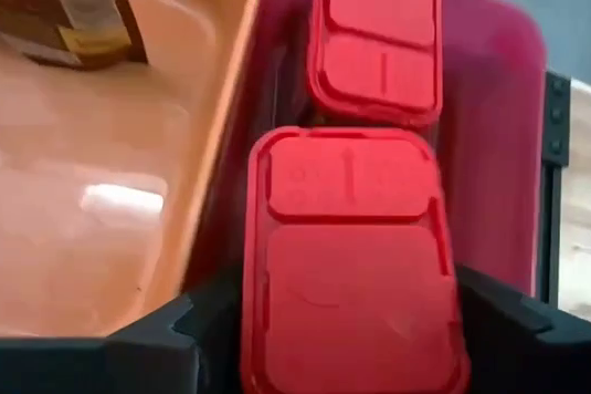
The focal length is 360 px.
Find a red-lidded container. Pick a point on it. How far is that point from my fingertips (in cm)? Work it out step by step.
Where the fingertips would meet: at (342, 262), depth ≈ 10.9 cm
Red-lidded container: at (354, 335), depth ≈ 7.2 cm
Forward = object depth − fingertip depth = 7.2 − 10.9 = -3.7 cm
Right of the fingertips ≈ -0.1 cm
Down from the fingertips ≈ 0.8 cm
Distance = √(forward² + right² + down²) = √((-3.7)² + (-0.1)² + 0.8²) = 3.8 cm
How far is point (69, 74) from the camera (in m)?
0.171
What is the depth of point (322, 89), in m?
0.115
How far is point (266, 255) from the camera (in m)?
0.075
